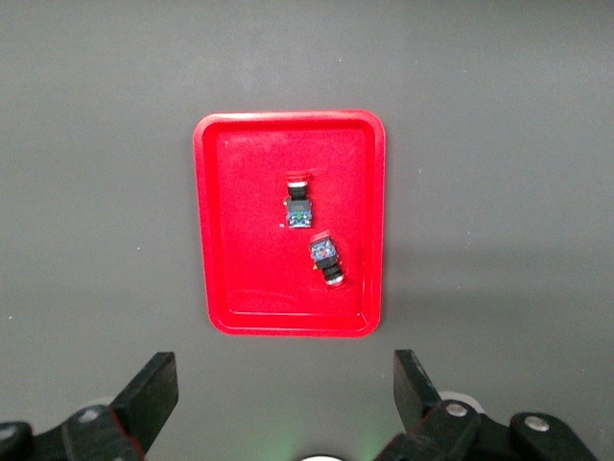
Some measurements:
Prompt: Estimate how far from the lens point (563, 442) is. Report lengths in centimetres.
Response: 9 cm

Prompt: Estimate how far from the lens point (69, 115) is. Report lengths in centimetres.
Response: 55 cm

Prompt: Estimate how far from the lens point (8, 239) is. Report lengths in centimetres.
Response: 60 cm

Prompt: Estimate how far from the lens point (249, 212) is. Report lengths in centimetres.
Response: 56 cm

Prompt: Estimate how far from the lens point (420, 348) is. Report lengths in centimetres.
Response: 60 cm

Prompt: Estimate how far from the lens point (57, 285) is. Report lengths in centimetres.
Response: 62 cm

